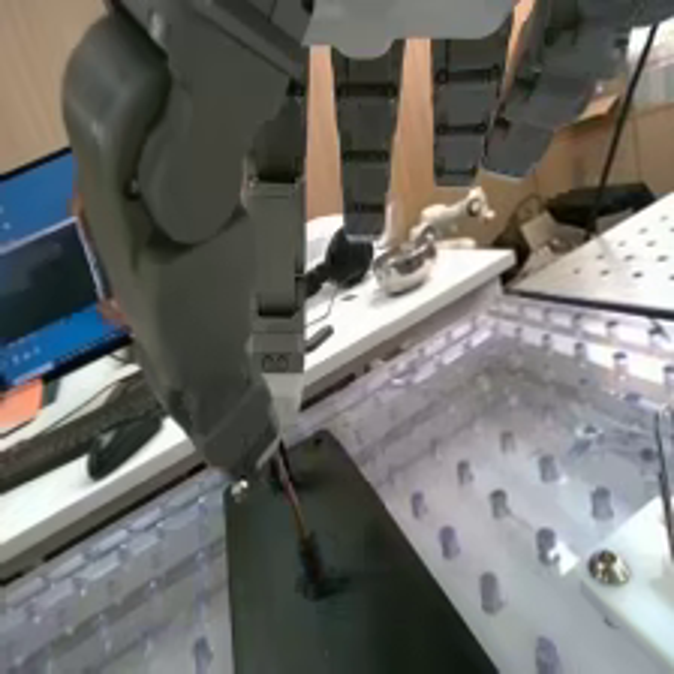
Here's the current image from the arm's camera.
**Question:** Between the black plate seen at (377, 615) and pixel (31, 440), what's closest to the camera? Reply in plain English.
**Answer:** The black plate seen at (377, 615).

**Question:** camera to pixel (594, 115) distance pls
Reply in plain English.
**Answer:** The camera is 96.2 in from pixel (594, 115).

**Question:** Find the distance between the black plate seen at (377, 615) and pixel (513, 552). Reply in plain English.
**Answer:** It comes to 2.0 in.

